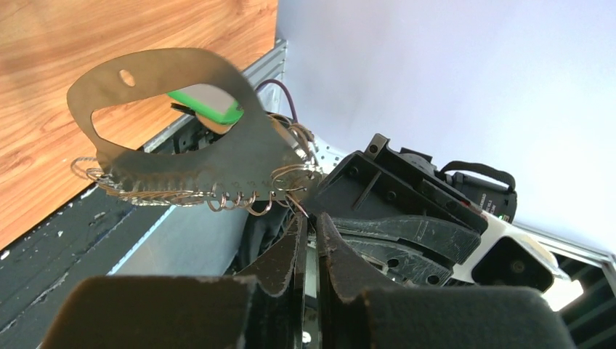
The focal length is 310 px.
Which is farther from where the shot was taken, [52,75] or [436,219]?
[52,75]

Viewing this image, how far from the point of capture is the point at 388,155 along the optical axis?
0.22 metres

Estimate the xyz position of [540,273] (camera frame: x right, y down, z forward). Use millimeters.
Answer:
(139, 58, 190)

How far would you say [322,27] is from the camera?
2.184ft

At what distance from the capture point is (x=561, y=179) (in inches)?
28.10

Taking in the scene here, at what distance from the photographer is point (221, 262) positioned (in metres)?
0.77

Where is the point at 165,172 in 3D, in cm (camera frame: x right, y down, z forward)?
(-6.6, -0.2, 14.0)

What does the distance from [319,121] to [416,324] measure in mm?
790

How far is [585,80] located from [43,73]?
0.80 metres

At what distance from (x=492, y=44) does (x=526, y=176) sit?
32.7 cm

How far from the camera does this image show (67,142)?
0.870ft

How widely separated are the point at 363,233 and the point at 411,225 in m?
0.03

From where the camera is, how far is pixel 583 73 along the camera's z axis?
0.58 m

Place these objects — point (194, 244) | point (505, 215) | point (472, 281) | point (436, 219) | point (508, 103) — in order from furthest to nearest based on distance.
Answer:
point (508, 103)
point (194, 244)
point (505, 215)
point (472, 281)
point (436, 219)

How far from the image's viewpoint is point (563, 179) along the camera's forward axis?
0.71 metres

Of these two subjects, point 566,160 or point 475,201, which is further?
point 566,160

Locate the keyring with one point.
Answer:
(240, 198)

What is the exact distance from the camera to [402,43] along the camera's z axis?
640mm
